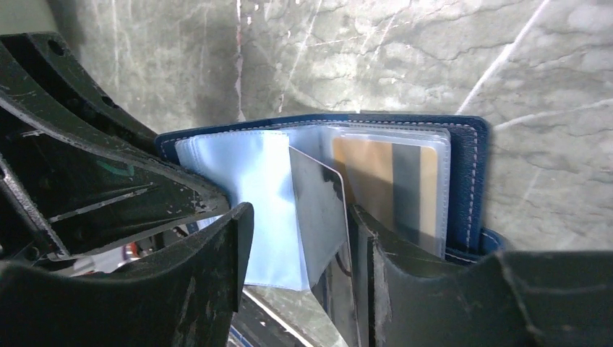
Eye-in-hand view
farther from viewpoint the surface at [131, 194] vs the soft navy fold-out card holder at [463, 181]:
The surface at [131, 194]
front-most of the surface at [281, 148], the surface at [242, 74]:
The surface at [281, 148]
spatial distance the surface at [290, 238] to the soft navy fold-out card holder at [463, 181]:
88 millimetres
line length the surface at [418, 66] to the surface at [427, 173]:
41 millimetres
